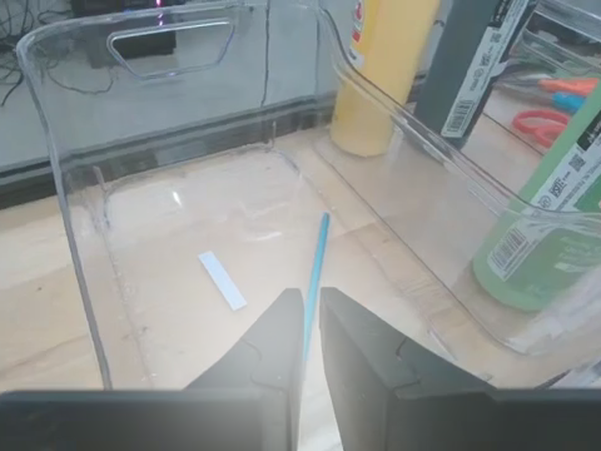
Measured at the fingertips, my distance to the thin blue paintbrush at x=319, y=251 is 6.0 in.
